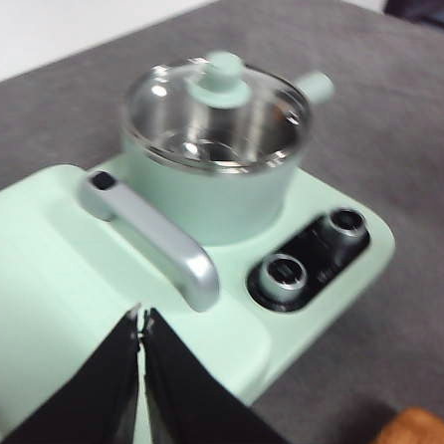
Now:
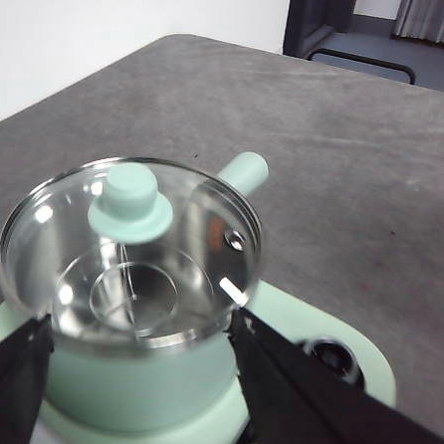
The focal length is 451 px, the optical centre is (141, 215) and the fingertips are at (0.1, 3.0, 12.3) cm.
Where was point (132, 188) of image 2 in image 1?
[226, 68]
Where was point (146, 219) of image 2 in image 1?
[230, 93]
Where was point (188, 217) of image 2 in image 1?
[254, 113]
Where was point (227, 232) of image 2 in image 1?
[285, 112]
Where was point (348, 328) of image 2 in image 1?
[368, 209]
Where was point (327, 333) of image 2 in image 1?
[349, 205]
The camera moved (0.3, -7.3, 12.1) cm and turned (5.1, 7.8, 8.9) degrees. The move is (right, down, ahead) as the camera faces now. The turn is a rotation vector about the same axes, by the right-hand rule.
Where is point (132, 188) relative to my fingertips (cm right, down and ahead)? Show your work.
Same point in image 1: (226, 68)
Lens distortion: small
Without the rotation = (226, 68) rotated by (-5.1, -7.8, -8.9) degrees = (143, 107)
Disparity in y = 107 - 188 = -81 px
Pixels from centre = 107 - 215 = -108 px
Depth = (focal length * move down - pixels from centre * move ahead) / disparity = (451 * (-7.3) - (-108) * 12.1) / (-81) = (-3292.3 - (-1306.8)) / (-81) = -1985.5 / (-81) = 24.5 cm
Right of the camera = (x - centre x) * depth / focal length = (132 - 141) * 24.5 / 451 = -0.5 cm
Down from the camera = (y - centre y) * depth / focal length = (188 - 215) * 24.5 / 451 = -1.5 cm
From the fingertips = (right, down, depth) - fingertips = (-0.5, -1.5, 24.5) - (0.1, 3.0, 12.3) = (-0.6, -4.5, 12.2) cm
Between the fingers? no
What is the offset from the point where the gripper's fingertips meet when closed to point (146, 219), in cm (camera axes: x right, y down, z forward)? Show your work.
Same point in image 1: (230, 93)
Lens distortion: small
Without the rotation = (230, 93) rotated by (-5.1, -7.8, -8.9) degrees = (150, 129)
Disparity in y = 129 - 219 = -90 px
Pixels from centre = 129 - 215 = -86 px
Depth = (focal length * move down - pixels from centre * move ahead) / disparity = (451 * (-7.3) - (-86) * 12.1) / (-90) = (-3292.3 - (-1040.6)) / (-90) = -2251.7 / (-90) = 25.0 cm
Right of the camera = (x - centre x) * depth / focal length = (146 - 141) * 25.0 / 451 = 0.3 cm
Down from the camera = (y - centre y) * depth / focal length = (219 - 215) * 25.0 / 451 = 0.2 cm
From the fingertips = (right, down, depth) - fingertips = (0.3, 0.2, 25.0) - (0.1, 3.0, 12.3) = (0.2, -2.8, 12.7) cm
Between the fingers? no
